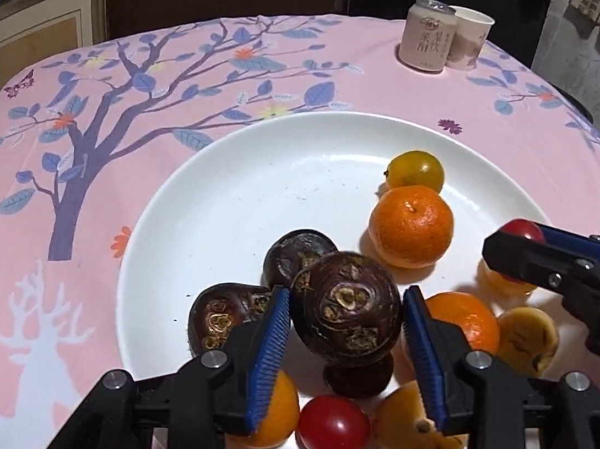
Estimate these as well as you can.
Operator: The dark wrinkled fruit at (345, 307) and the white plate: which of them is farther from the lens?
Robot: The white plate.
Operator: I'm curious how wide the orange at (410, 223) is. Measure in meters.
Robot: 0.046 meters.
Operator: Please tell me whether the orange at (410, 223) or the large red round fruit at (333, 429) is farther from the camera.
Robot: The orange.
Operator: What's the camera depth reading for the paper cup, in meters?
Robot: 0.378 meters.
